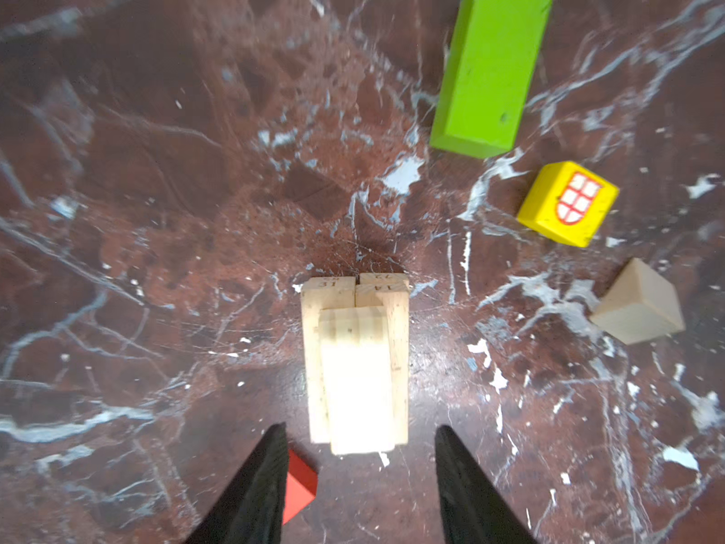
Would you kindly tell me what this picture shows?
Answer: It shows a stack of pale wooden pieces on a reddish-brown marbled surface, with a few coloured blocks around it and two dark gripper fingers at the bottom edge.
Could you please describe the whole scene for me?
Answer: A shiny reddish-brown surface with white veins fills the view, and light glints off it in places. Pale wooden pieces are stacked near the middle, with green, yellow and beige blocks to the right and a red one near the bottom. Two dark gripper fingers reach in from the bottom edge.
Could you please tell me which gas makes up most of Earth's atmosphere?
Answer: Nitrogen
Estimate the camera's range to the spot at (132, 64). Answer in inches. Digits only.
Answer: 5.7
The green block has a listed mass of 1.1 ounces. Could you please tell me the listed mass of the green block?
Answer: 1.1 ounces
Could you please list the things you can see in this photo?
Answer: Pale wooden pieces, coloured blocks, dark gripper fingers, marbled surface
What is the depth value of the table at (120, 236) (inches)? Digits only.
Answer: 6.3
